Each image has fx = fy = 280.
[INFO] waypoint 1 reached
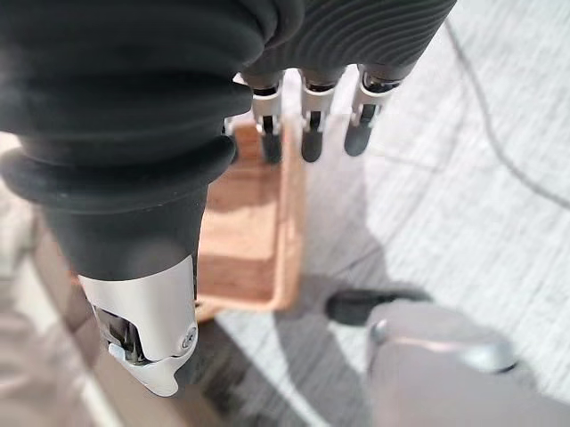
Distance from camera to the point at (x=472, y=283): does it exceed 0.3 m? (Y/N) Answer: Y.
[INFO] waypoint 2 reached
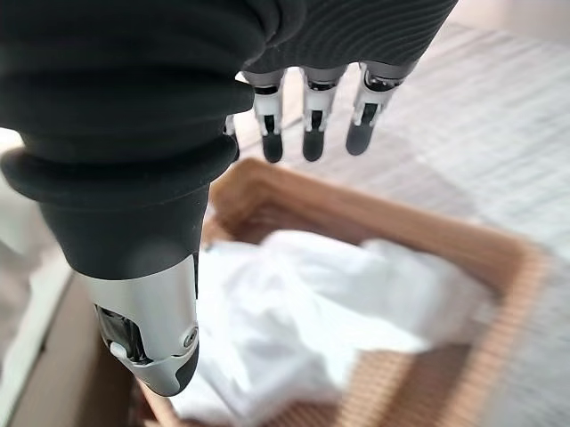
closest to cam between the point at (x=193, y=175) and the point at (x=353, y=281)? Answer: The point at (x=193, y=175).
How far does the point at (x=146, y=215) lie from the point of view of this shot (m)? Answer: 0.071 m.
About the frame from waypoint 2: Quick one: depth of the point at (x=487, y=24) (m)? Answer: 0.694 m.
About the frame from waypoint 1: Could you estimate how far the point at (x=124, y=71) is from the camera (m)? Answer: 0.051 m.
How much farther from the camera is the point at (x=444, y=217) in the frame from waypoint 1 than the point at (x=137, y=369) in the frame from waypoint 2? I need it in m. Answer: 0.398 m.
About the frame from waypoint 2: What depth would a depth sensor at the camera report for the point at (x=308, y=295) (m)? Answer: 0.353 m.
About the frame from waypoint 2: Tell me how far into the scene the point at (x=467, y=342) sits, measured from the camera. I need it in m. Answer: 0.283 m.
